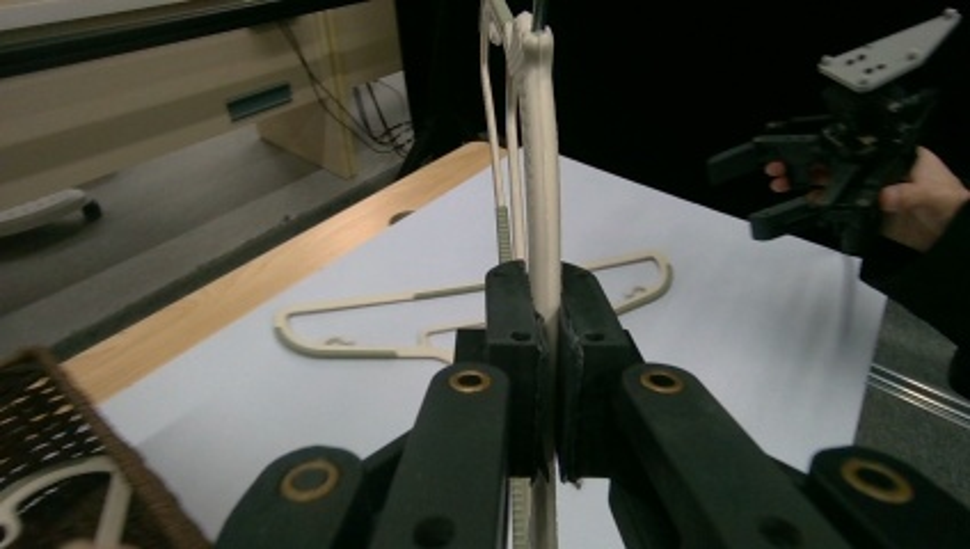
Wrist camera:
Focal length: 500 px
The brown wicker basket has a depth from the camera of three hundred fifteen millimetres.
